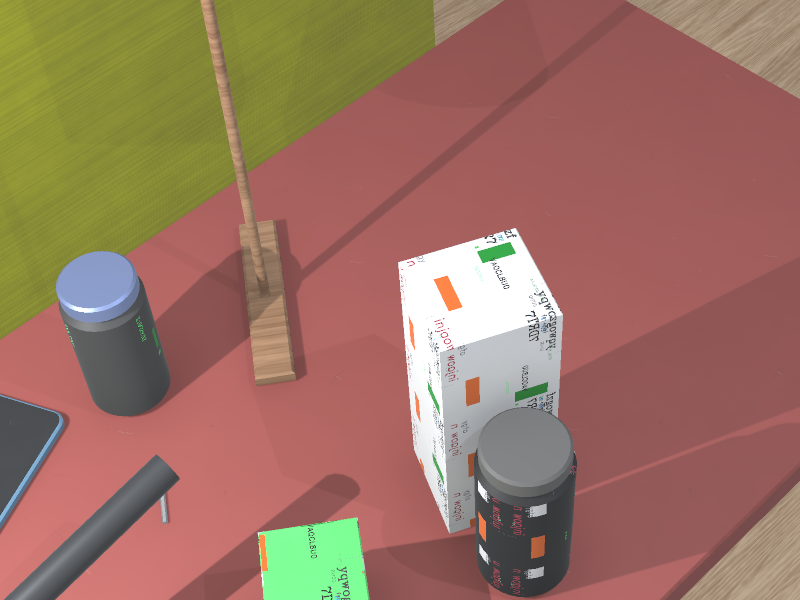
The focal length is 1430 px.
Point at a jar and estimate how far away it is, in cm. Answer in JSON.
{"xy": [113, 333], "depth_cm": 98.7}
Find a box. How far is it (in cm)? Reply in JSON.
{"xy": [474, 355], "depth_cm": 84.3}
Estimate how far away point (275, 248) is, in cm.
115.0
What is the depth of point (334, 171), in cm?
121.9
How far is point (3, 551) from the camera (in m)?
0.998
